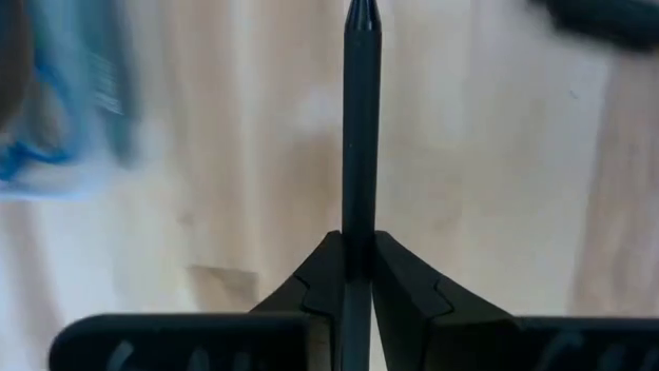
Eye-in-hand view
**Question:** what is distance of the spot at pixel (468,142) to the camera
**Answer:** Around 13 cm.

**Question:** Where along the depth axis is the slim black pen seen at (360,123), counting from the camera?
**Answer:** Depth: 9 cm.

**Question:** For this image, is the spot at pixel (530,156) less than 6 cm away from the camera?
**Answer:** no

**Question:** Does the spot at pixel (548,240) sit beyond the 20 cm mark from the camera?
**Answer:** no

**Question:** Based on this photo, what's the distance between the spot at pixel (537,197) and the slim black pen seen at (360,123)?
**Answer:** It's about 8 cm.

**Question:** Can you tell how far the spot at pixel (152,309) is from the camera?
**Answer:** I'd estimate 18 cm.

